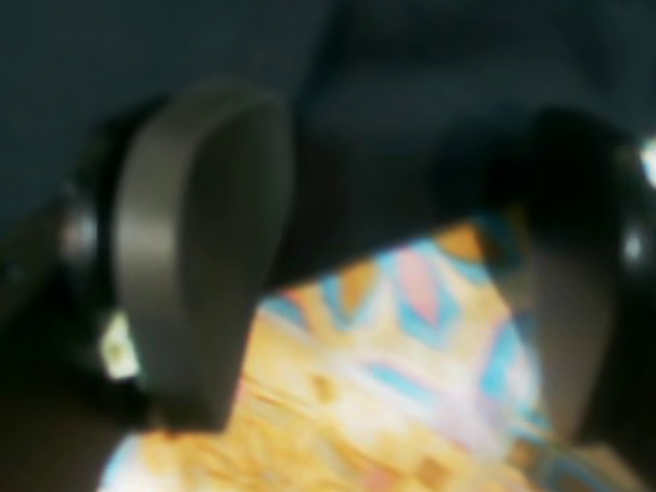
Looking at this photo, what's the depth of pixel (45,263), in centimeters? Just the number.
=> 8.6
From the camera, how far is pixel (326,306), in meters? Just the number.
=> 0.193
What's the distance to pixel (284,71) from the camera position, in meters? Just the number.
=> 0.164
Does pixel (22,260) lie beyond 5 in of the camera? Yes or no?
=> no
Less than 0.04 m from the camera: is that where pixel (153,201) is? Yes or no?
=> no
